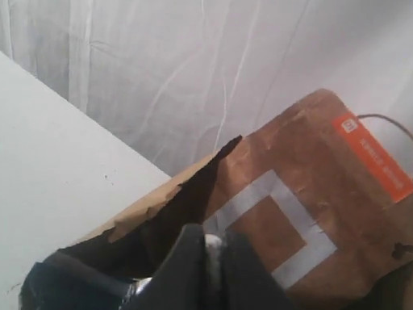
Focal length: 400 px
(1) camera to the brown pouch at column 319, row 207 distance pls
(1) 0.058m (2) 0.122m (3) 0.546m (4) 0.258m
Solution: 4
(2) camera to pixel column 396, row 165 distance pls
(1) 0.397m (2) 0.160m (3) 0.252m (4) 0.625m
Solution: 3
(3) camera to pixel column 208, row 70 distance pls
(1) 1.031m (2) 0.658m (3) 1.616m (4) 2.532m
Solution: 2
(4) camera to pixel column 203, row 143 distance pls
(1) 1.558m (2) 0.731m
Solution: 2
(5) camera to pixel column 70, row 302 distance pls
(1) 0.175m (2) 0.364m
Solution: 1
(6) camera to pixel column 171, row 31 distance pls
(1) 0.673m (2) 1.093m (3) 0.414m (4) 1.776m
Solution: 1
